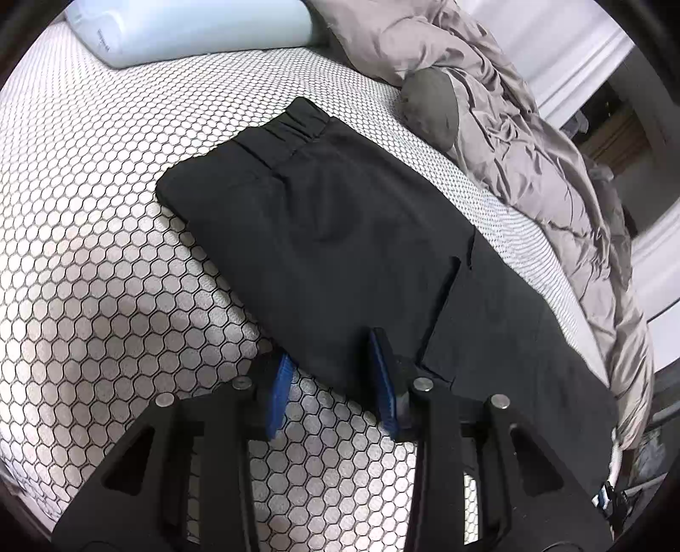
Estimate how far from the lens the crumpled grey duvet seen at <531, 140> is. Answer in cm. Answer in JSON.
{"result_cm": 54.2}
How far is the spot at pixel <216, 450> away from the crumpled grey duvet seen at <531, 140>? Answer in cm. Answer in JSON.
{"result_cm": 92.0}
The spot at pixel <497, 84> and the spot at pixel <190, 408>: distance? Answer in cm. Answer in JSON.
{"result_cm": 91.7}
What is the distance between the spot at pixel <462, 173> and the spot at pixel <341, 53>, measured point to point? Answer in cm. Answer in JSON.
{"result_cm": 38.7}
Now determine: the spot at pixel <497, 84> or the spot at pixel <539, 278>, which is farther from the camera? Answer in JSON.
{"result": "spot at pixel <497, 84>"}
Taking depth into account, what's the distance between the spot at pixel <539, 278> and the spot at pixel <380, 74>? Answer in cm. Answer in JSON.
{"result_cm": 57.8}
